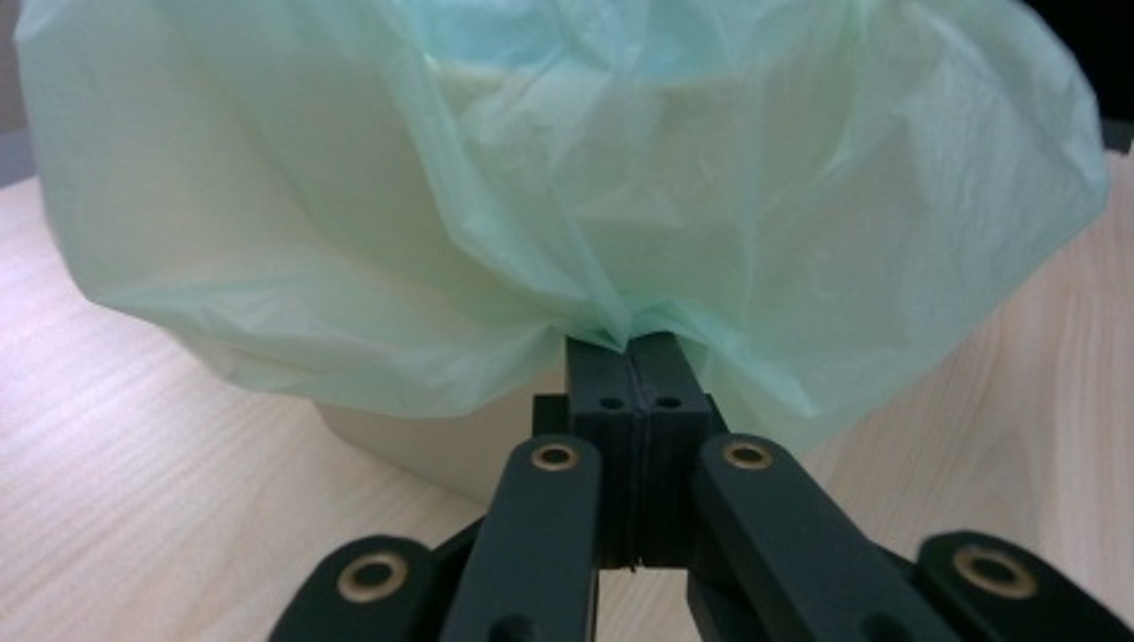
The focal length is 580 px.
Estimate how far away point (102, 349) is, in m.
0.254
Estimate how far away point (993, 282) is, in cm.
10.3
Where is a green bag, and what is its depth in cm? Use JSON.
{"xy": [562, 175], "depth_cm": 8.9}
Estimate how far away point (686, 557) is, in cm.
8.3
